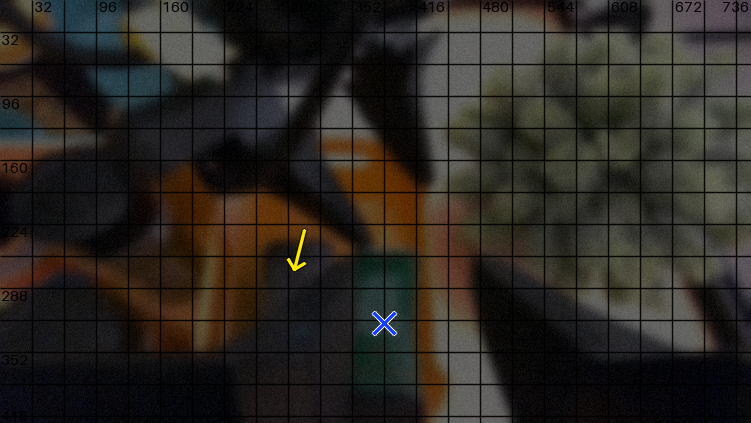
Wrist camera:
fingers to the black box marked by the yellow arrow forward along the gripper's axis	49 mm.
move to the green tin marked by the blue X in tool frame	7 mm left, 30 mm down, 19 mm forward.
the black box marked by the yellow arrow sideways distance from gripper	45 mm left.
